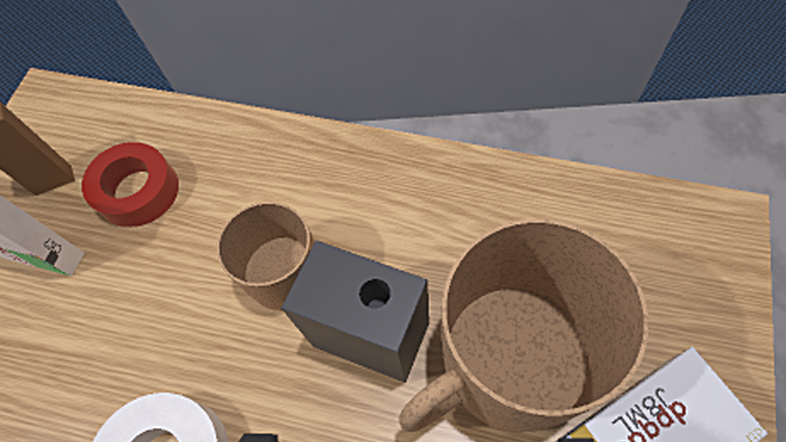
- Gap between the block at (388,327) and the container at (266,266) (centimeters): 1.2 centimetres
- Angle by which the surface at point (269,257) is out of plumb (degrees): 90 deg
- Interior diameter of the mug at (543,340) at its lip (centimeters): 8.8 centimetres
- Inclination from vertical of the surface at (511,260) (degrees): 1 deg
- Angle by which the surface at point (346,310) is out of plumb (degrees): 90 deg
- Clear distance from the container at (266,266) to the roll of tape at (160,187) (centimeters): 7.2 centimetres
